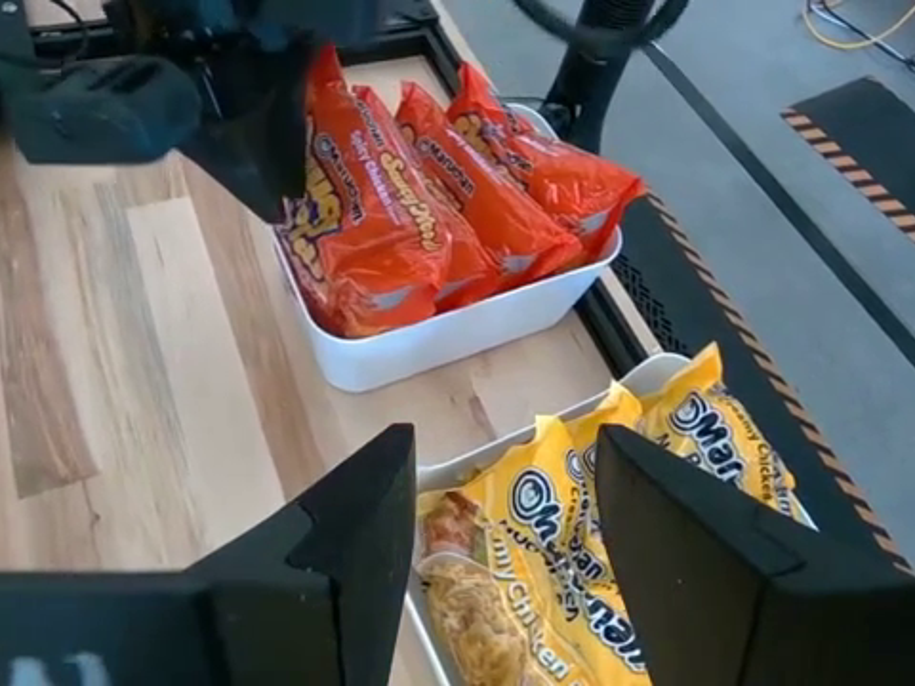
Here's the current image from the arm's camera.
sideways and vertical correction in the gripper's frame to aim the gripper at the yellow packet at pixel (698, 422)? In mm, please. right by 110 mm / down by 86 mm
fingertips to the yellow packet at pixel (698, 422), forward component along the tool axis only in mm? 174 mm
